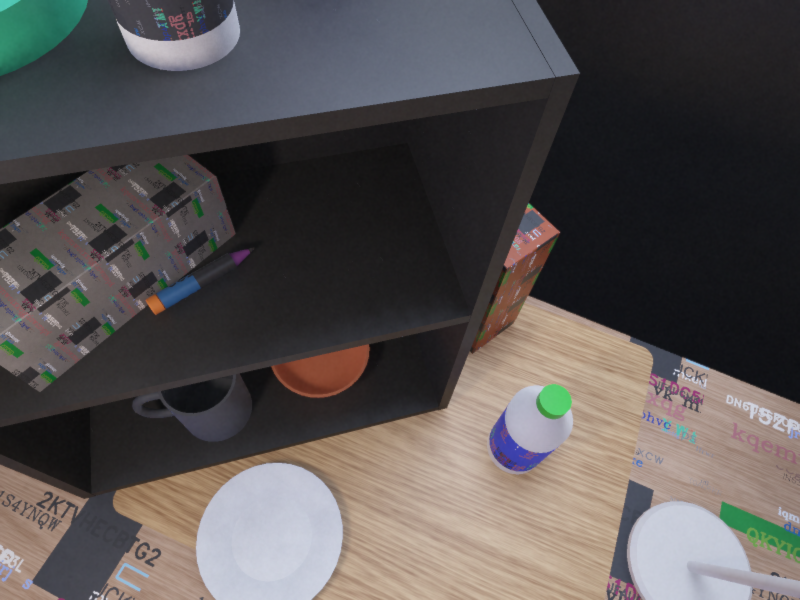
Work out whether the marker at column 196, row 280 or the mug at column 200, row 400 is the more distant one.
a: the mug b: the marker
a

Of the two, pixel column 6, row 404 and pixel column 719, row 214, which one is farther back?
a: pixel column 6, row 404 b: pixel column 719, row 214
b

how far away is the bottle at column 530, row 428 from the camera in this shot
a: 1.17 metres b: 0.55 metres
b

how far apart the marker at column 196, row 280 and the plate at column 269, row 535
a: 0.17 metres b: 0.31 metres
b

